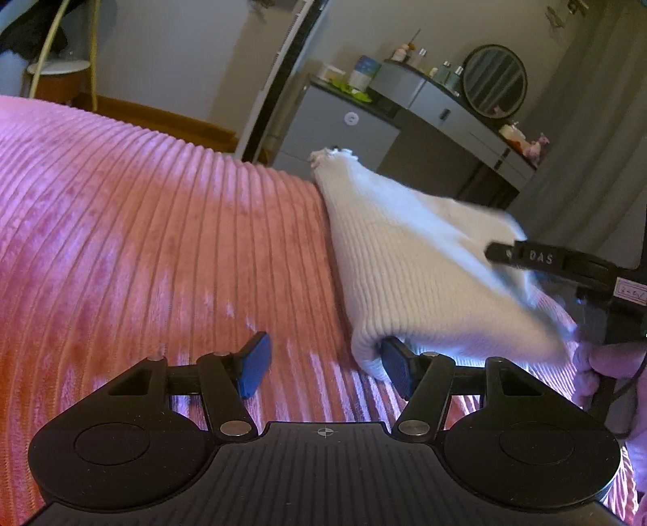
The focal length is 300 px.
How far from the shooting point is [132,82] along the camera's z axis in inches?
43.74

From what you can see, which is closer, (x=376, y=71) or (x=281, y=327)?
(x=281, y=327)

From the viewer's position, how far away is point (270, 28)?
1.085 metres

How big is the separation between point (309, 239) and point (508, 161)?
1.401 metres

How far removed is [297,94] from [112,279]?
1235 millimetres

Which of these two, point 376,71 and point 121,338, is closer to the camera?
point 121,338

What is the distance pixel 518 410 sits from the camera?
0.057 metres

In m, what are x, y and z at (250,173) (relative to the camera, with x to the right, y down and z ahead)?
(-0.076, -0.093, 0.280)

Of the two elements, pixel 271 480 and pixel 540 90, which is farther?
pixel 540 90

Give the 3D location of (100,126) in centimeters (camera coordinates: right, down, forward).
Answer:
(-23.6, -14.7, 22.0)

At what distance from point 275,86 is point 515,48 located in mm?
1353

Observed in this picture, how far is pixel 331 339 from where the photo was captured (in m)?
0.172

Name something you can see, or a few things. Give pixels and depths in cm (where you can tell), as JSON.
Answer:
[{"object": "folded white knit garment", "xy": [421, 275]}, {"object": "round mirror", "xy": [495, 81]}, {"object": "grey drawer cabinet", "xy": [340, 130], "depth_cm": 107.1}, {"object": "pink ribbed bedspread", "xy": [154, 251], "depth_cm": 15.5}]

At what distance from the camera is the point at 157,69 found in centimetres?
110.6

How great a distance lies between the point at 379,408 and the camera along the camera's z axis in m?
0.152

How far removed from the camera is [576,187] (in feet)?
3.251

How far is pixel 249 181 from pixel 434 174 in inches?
63.71

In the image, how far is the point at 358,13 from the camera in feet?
3.354
